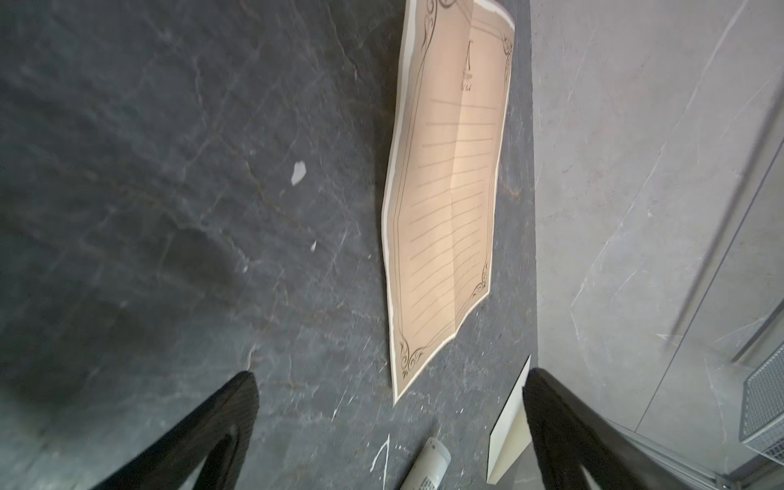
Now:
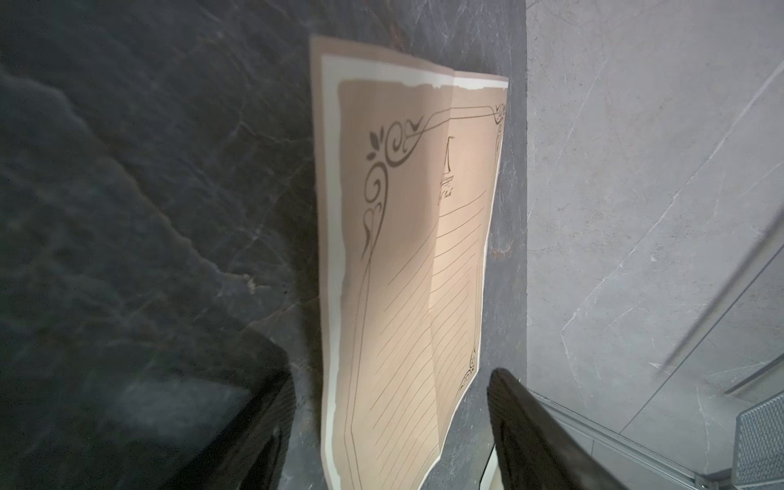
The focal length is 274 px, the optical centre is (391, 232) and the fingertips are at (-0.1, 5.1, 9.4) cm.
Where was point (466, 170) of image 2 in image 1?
[481, 78]
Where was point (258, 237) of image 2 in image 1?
[361, 47]
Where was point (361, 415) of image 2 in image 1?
[403, 218]
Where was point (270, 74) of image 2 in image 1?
out of view
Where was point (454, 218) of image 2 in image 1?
[472, 113]
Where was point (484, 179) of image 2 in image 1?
[495, 97]
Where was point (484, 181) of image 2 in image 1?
[495, 99]
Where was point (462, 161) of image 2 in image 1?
[479, 68]
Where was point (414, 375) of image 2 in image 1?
[438, 236]
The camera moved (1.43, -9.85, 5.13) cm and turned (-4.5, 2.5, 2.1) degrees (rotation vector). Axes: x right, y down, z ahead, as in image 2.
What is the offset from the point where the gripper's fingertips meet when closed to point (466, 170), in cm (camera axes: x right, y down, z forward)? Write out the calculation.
In image 1: (481, 78)
Lens distortion: small, but non-square pixels can throw off triangulation
Depth by eye ~ 15.9 cm
Right of the camera ~ 4.4 cm
Down from the camera ~ -3.3 cm
From the fingertips = (right, down, depth) - fingertips = (4.4, -3.3, 15.9) - (-0.1, 5.1, 9.4) = (4.5, -8.4, 6.5) cm
Would closing now pinch that exact spot? no
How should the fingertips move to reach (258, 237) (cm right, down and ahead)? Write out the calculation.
In image 1: (361, 47)
Lens distortion: small, but non-square pixels can throw off triangulation
Depth by eye ~ 7.9 cm
Right of the camera = (x - centre x) * depth / focal length = (258 - 391) * 7.9 / 274 = -3.8 cm
Down from the camera = (y - centre y) * depth / focal length = (237 - 232) * 7.9 / 274 = 0.1 cm
From the fingertips = (right, down, depth) - fingertips = (-3.8, 0.1, 7.9) - (-0.1, 5.1, 9.4) = (-3.7, -5.0, -1.5) cm
Would closing now pinch that exact spot? no
